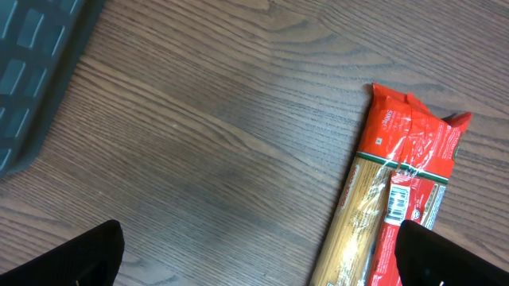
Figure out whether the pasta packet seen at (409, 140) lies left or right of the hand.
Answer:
right
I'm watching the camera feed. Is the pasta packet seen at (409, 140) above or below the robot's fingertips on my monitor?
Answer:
above
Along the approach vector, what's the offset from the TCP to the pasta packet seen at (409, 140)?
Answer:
12.5 centimeters
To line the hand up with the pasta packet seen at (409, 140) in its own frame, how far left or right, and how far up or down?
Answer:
right: 12.9 centimeters; down: 2.0 centimeters
